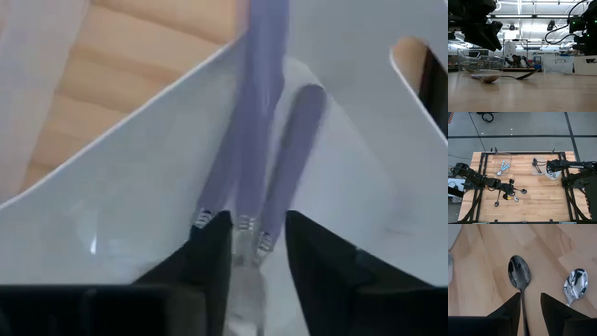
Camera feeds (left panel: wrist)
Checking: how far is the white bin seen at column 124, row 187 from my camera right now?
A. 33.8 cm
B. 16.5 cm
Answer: B
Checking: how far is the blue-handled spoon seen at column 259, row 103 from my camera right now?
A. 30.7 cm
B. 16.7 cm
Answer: B
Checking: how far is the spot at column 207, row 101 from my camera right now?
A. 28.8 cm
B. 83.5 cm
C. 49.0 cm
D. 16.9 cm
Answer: D
